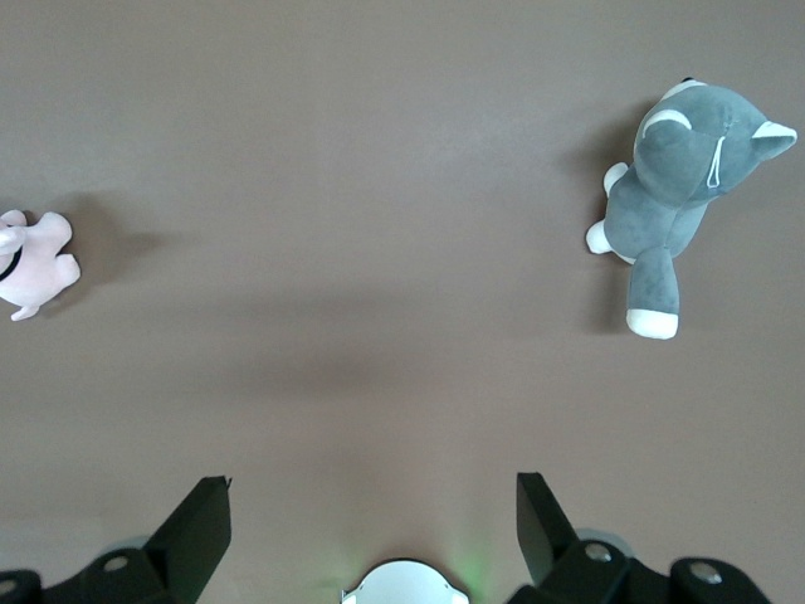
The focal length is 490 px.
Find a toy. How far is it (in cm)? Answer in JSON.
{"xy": [34, 271], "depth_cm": 58.2}
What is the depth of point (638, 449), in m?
0.673
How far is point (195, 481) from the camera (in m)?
0.701
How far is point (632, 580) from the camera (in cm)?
9.9
